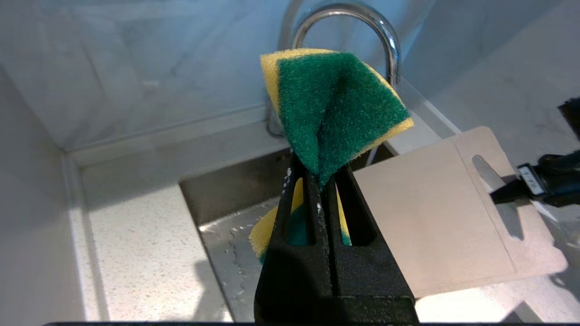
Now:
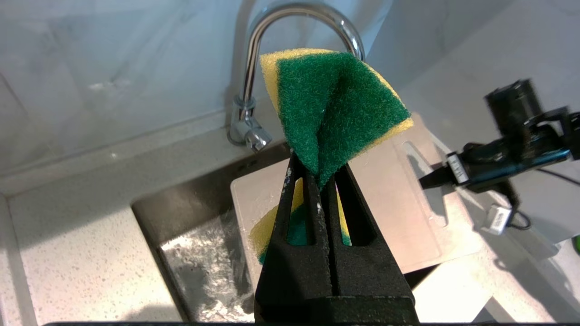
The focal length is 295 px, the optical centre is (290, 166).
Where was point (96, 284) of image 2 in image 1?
[147, 246]
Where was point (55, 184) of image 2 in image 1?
[117, 160]
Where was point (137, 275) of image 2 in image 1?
[182, 243]
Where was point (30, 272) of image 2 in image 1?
[96, 230]
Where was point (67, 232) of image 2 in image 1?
[125, 200]
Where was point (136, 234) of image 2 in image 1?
[182, 208]
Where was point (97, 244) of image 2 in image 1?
[149, 213]
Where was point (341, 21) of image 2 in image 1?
[380, 22]
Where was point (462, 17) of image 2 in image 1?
[502, 21]
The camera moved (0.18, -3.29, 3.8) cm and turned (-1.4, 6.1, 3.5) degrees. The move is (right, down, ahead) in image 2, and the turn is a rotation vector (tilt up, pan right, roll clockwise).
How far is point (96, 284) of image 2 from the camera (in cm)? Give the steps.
In image 1: (147, 246)
Lens distortion: small
With the camera's turn undone = (147, 246) rotated by (1.4, -6.1, -3.5) degrees = (113, 253)
Parallax in y = 253 − 284 = -31 px
Pixels from centre = 253 − 166 = 87 px
Depth = (focal length × move down − pixels from centre × move ahead) ÷ parallax = (295 × (-3.29) − 87 × 3.8) ÷ (-31) = (-970.55 − 330.6) ÷ (-31) = -1301.15 ÷ (-31) = 42.0 cm
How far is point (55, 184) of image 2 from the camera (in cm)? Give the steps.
In image 1: (117, 160)
Lens distortion: small
With the camera's turn undone = (117, 160) rotated by (1.4, -6.1, -3.5) degrees = (71, 164)
Parallax in y = 164 − 184 = -20 px
Pixels from centre = 164 − 166 = -2 px
Depth = (focal length × move down − pixels from centre × move ahead) ÷ parallax = (295 × (-3.29) − (-2) × 3.8) ÷ (-20) = (-970.55 − (-7.6)) ÷ (-20) = -962.95 ÷ (-20) = 48.1 cm
